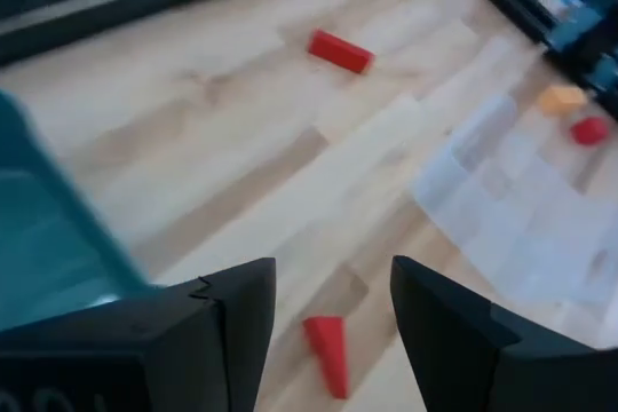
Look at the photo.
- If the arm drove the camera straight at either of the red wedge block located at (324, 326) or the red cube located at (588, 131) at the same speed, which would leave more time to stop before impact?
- the red cube
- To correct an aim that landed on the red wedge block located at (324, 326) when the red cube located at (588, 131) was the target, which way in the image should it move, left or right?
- right
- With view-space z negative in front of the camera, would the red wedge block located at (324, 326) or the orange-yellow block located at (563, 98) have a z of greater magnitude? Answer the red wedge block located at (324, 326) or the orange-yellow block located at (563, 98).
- the orange-yellow block
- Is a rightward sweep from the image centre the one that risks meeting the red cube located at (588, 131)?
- yes
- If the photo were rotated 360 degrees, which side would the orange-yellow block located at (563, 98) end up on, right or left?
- right
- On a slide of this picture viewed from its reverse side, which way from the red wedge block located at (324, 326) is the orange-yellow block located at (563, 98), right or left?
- left
